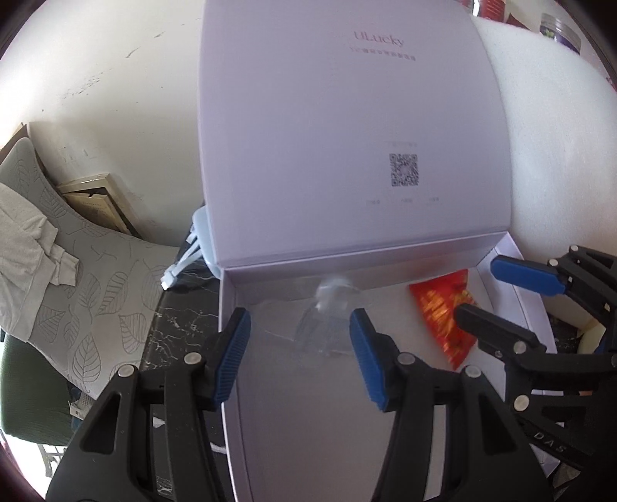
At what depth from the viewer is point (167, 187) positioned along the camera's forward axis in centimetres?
48.8

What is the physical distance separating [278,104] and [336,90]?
3.2cm

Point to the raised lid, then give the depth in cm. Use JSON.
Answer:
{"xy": [347, 128], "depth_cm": 11.3}

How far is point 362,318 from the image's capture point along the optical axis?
0.349 feet

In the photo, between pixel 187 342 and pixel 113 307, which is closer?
pixel 187 342

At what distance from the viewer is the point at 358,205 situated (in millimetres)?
124

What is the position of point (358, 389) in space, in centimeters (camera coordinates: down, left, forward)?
(9.5, -3.9, 13.6)

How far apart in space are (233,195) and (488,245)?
195mm

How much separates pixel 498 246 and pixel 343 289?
14.3cm

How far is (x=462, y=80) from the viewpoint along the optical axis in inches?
4.16

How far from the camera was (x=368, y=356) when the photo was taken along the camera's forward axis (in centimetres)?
8.3

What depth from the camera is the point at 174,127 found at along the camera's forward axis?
35.4 centimetres

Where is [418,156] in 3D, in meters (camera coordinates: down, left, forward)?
(-0.053, -0.069, 0.119)

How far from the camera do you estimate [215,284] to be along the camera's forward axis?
18.7 cm

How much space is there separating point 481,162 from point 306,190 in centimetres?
12.6

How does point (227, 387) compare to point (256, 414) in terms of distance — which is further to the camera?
point (256, 414)

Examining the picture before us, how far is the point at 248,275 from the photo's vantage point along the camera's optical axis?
0.14 m

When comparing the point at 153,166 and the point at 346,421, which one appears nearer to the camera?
the point at 346,421
